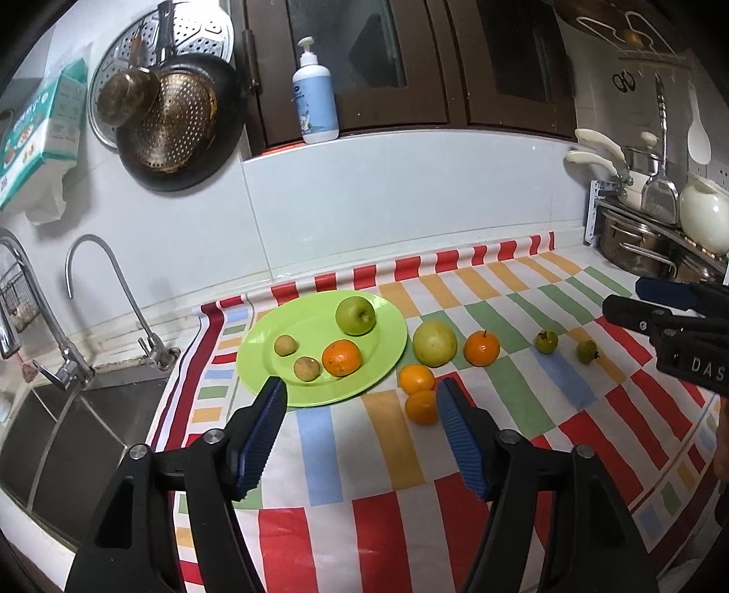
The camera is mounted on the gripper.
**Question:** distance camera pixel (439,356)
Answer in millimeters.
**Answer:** Approx. 280 mm.

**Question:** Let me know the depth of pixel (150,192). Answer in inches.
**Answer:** Approx. 13.1 in.

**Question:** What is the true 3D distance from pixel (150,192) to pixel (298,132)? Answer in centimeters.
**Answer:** Approx. 27.0 cm.

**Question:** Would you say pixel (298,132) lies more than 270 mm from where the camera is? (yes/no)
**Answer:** Yes.

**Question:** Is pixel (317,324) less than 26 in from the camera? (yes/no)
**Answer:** Yes.

